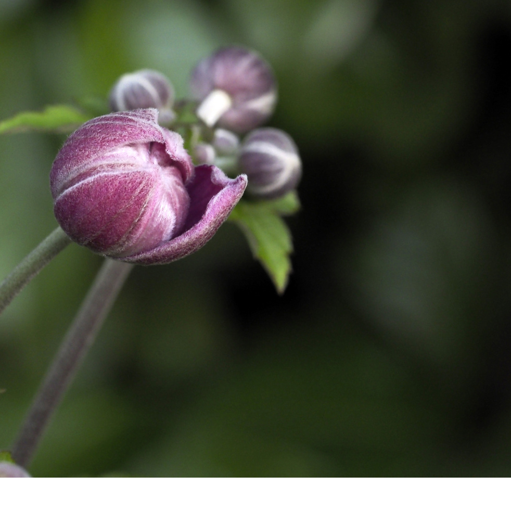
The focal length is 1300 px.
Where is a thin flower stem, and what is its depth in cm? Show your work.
Location: (69, 356)
Edge pixels: (15, 461), (119, 263)
Apparent span = √((119 - 15)² + (461 - 263)²) = 224 px
Real span ≈ 2.1 cm
Distance = focal length × real span / apparent span = 1300 × 2.1 / 224 = 12.2 cm
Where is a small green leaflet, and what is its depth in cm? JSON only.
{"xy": [269, 234], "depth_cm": 13.0}
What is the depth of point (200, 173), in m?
0.105
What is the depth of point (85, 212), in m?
0.101
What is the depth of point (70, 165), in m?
0.102
